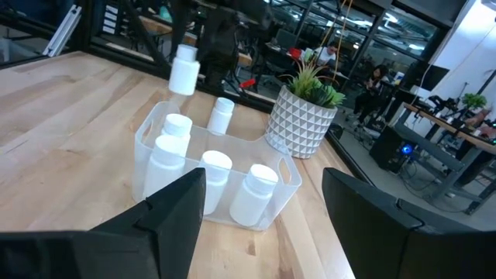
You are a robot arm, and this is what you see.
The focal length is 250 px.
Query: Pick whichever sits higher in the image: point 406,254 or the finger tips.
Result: the finger tips
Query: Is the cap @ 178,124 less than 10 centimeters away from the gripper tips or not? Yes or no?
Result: no
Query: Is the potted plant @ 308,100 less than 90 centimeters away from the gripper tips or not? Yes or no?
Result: yes
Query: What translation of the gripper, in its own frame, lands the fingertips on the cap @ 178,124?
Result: left: 8.5 centimeters; down: 2.7 centimeters; forward: 17.2 centimeters
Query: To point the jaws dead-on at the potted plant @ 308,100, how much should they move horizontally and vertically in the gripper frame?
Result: right: 12.1 centimeters; down: 5.4 centimeters
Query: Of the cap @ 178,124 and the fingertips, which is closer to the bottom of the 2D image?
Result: the fingertips
